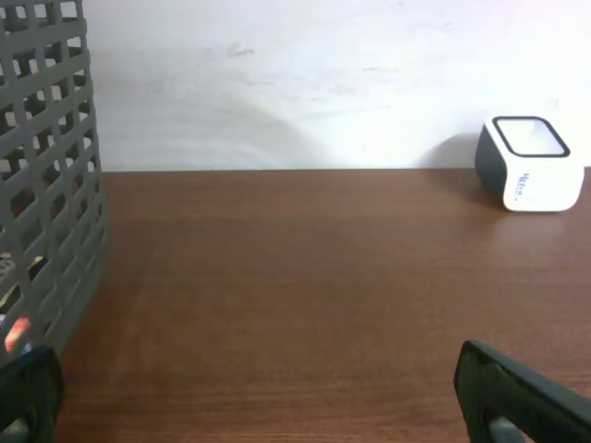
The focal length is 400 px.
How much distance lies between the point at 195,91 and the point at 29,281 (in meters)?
0.41

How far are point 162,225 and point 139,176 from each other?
16.0 centimetres

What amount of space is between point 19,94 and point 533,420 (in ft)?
0.81

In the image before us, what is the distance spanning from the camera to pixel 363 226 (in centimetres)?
48.0

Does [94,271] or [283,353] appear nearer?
[283,353]

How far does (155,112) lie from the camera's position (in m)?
0.58

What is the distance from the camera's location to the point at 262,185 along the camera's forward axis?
573 mm

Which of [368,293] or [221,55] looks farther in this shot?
[221,55]

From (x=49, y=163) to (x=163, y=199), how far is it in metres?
0.29

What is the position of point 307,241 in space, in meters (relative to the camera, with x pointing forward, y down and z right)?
(0.450, 0.022, 0.012)

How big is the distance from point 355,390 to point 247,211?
27.3 centimetres

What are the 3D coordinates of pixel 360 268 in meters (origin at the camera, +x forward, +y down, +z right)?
(0.410, 0.047, 0.064)

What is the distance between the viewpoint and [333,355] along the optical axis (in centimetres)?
31.1

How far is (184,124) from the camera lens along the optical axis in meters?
0.59

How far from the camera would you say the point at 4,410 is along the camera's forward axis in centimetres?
7.0

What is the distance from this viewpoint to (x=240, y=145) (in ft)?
2.01

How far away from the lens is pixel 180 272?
1.287 feet

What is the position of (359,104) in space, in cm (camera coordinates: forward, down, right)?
(59.1, -16.8, 9.1)

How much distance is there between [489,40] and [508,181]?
0.20 m

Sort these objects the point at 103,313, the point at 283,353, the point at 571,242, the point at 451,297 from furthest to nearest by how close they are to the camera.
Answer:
the point at 571,242
the point at 451,297
the point at 103,313
the point at 283,353

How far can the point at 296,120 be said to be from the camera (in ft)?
1.96

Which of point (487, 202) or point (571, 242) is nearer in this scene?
point (571, 242)

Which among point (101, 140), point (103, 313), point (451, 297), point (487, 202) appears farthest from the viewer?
point (101, 140)
